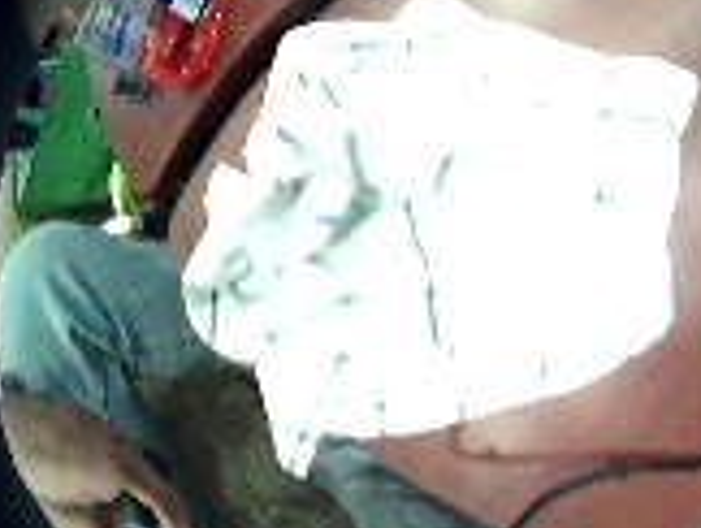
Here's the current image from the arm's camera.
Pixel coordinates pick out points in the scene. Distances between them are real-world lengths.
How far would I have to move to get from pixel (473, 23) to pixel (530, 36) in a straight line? About 3.8 centimetres.
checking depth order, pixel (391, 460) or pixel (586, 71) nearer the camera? Pixel (586, 71).
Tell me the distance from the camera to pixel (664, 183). About 15.3 centimetres.
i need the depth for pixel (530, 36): About 17.5 centimetres.
